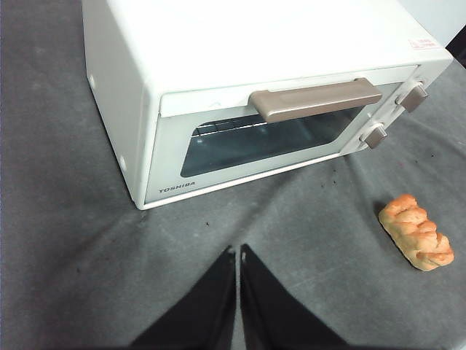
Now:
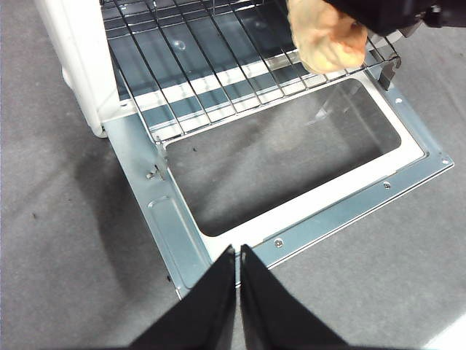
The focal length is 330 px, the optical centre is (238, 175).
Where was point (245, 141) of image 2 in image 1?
[247, 219]
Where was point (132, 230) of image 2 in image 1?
[155, 287]
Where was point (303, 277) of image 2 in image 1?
hidden
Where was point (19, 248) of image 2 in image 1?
[63, 297]
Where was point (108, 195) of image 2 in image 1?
[137, 257]
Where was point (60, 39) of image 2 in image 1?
[145, 147]
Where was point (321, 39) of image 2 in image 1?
moved
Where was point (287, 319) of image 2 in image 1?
on the gripper
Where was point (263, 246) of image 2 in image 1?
hidden
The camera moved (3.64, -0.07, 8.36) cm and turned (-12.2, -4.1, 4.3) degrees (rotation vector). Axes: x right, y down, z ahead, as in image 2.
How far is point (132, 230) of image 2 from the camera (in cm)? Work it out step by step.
In image 1: (155, 287)
Lens distortion: small
With the camera's turn undone = (155, 287) rotated by (12.2, 4.1, -4.3) degrees = (189, 216)
Shift in x = 189 − 132 = 57 px
Pixels from centre = 189 − 238 = -49 px
Depth = (focal length × move right − pixels from centre × move ahead) / shift = (330 × 3.64 − (-49) × 8.36) / 57 = (1201.2 − (-409.64)) / 57 = 1610.84 / 57 = 28.3 cm
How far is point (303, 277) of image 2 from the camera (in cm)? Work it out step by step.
In image 1: hidden, so can't triangulate
Estimated depth ≈ 29.9 cm
